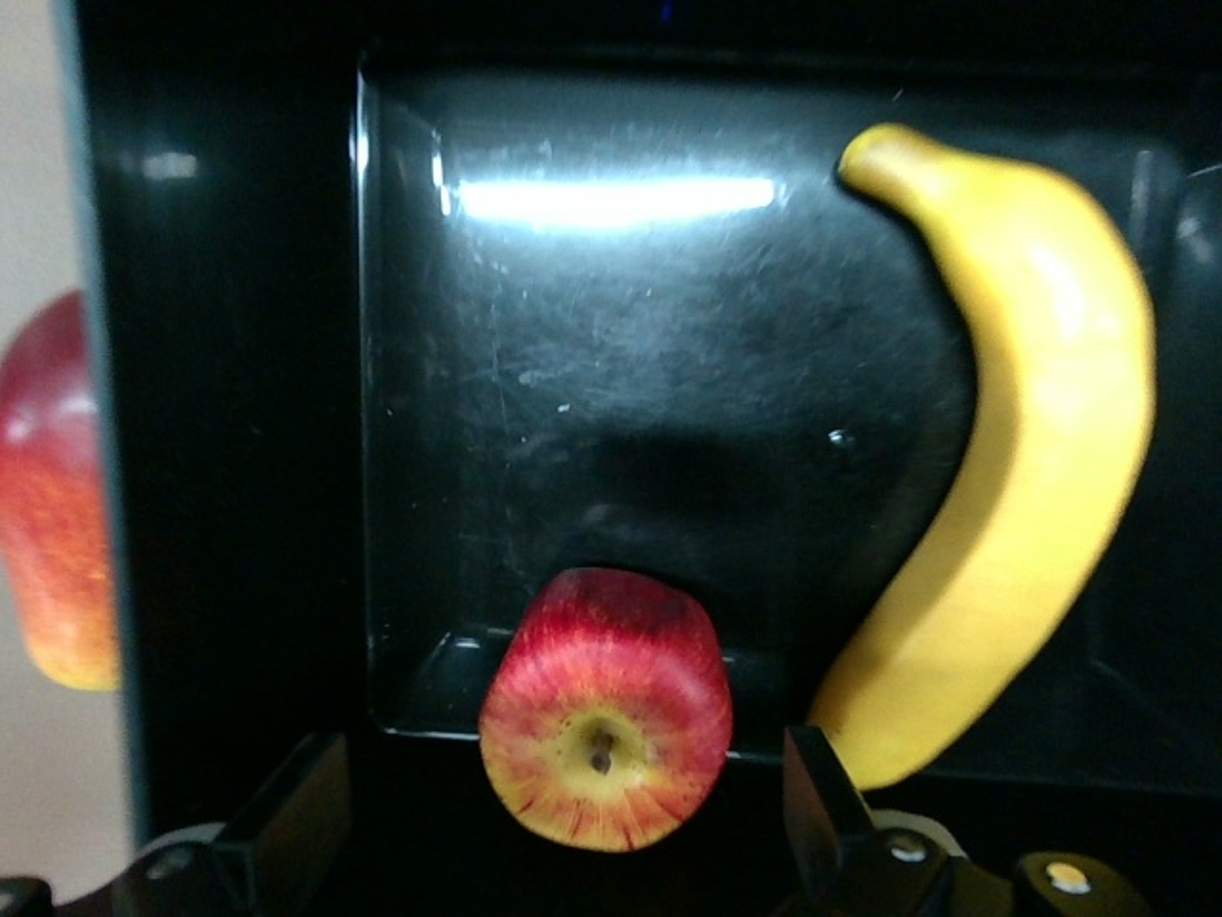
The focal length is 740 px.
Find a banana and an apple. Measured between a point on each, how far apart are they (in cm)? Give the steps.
Banana: pixel (1032, 440), depth ≈ 19.1 cm
Apple: pixel (604, 709), depth ≈ 18.3 cm
Offset in the image plane ≈ 13.0 cm
Depth offset = 19.1 - 18.3 = 0.8 cm
Total distance = √(offset in the image plane² + depth offset²) = √(13.0² + 0.8²) = 13.0 cm
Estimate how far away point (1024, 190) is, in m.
0.189
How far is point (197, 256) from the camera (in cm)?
15.4
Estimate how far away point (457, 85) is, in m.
0.213
